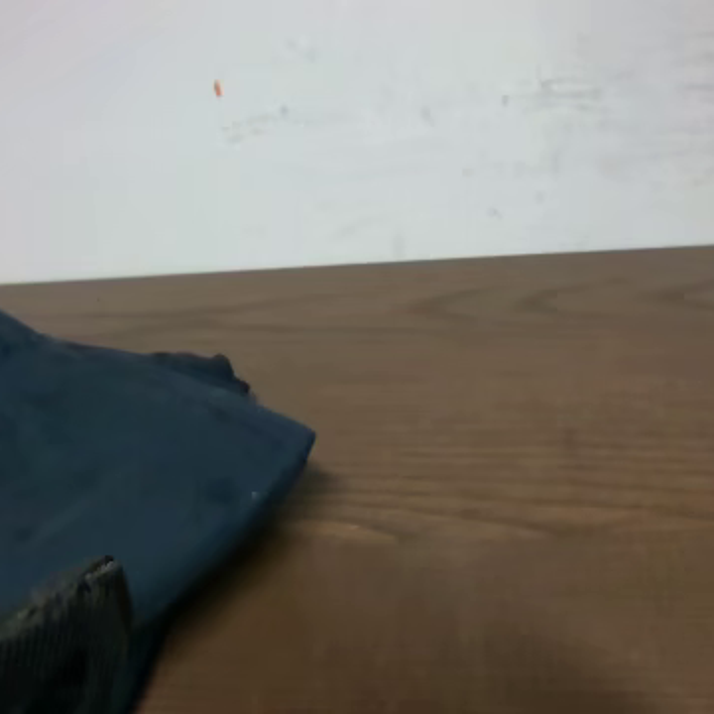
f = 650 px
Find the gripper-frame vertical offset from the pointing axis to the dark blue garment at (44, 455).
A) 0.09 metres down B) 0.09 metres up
A
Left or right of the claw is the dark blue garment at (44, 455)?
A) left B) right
A
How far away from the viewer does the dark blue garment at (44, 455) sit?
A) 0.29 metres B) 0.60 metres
A
